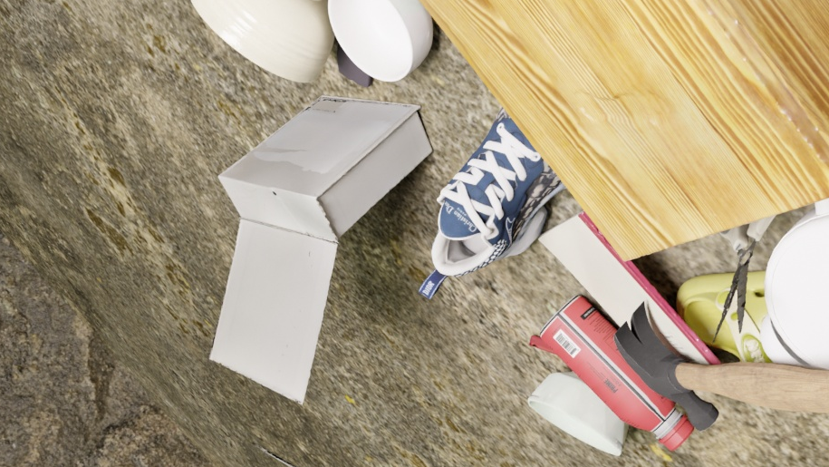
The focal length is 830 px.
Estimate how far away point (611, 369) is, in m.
0.910
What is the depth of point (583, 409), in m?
0.890
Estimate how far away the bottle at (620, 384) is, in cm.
85.0
